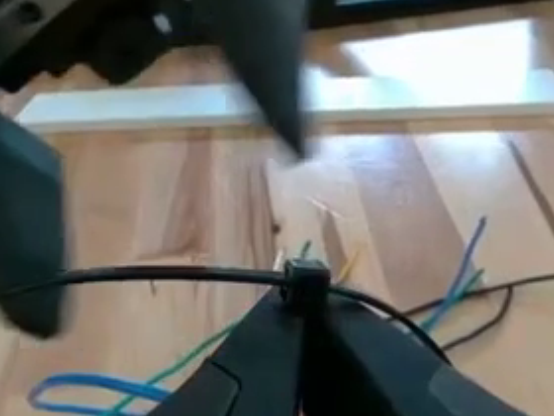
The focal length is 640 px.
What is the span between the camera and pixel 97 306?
0.31m

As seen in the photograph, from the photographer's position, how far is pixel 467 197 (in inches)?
13.87

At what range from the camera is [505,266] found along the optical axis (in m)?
0.31

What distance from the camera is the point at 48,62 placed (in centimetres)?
16.4

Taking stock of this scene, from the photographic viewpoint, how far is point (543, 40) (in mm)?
502

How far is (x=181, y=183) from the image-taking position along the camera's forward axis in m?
0.39

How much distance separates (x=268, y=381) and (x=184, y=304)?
243 millimetres

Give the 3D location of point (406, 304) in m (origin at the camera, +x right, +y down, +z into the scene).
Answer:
(0.058, 0.043, 0.293)

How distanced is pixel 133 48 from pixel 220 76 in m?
0.34

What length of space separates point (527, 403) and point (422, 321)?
0.05 meters

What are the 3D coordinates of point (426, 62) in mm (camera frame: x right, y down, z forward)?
(113, -110, 492)

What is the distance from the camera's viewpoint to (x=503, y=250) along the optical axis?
0.32 meters

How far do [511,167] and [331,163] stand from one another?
10.3 cm

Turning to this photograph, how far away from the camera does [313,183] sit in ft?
1.24

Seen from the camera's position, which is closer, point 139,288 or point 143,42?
point 143,42

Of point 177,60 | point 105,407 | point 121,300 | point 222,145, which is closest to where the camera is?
point 105,407

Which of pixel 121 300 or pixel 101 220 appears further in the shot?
pixel 101 220

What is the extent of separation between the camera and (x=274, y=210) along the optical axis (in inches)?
14.18

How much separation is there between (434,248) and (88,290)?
17.5 centimetres

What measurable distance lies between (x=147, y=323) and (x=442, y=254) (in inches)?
5.74

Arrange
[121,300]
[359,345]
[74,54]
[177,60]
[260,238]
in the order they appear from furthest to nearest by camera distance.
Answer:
[177,60] > [260,238] > [121,300] > [74,54] > [359,345]

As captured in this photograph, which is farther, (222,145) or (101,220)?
(222,145)

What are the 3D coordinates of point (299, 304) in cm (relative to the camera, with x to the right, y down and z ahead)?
(0.3, 1.4, 9.4)
